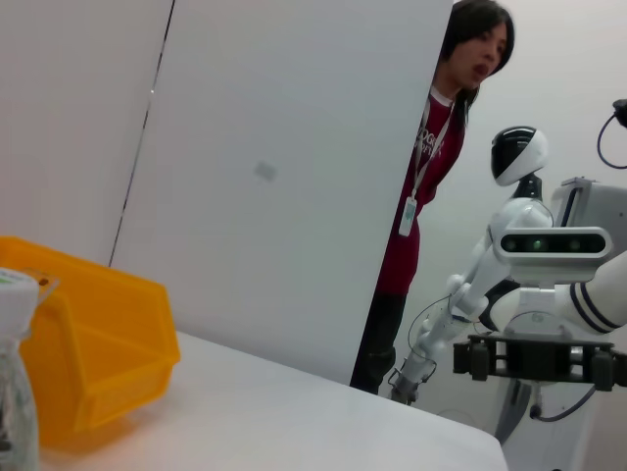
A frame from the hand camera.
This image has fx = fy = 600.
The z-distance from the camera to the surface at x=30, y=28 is 0.61 m.
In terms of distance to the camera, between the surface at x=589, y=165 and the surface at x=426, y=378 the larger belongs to the surface at x=589, y=165.
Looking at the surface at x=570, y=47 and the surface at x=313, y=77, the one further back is the surface at x=570, y=47.
